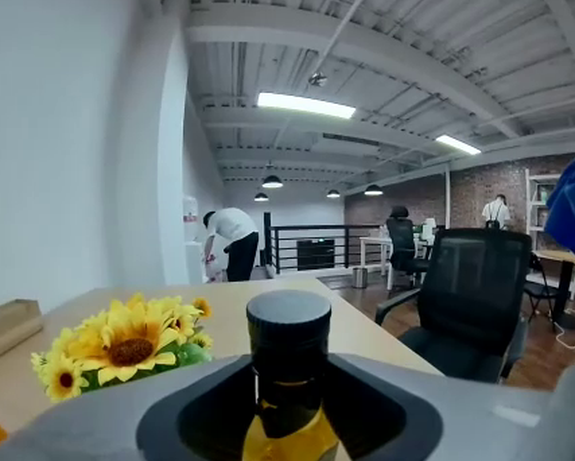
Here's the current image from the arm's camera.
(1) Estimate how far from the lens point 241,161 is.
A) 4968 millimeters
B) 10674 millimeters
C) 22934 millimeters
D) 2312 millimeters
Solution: A) 4968 millimeters
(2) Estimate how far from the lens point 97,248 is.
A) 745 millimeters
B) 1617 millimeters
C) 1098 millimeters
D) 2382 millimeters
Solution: A) 745 millimeters
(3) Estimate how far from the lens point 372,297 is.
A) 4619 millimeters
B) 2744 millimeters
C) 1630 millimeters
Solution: B) 2744 millimeters
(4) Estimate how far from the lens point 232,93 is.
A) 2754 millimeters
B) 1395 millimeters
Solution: A) 2754 millimeters
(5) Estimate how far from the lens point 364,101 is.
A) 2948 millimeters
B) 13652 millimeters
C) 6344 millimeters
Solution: A) 2948 millimeters
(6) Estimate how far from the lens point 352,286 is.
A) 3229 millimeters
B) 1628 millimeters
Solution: A) 3229 millimeters
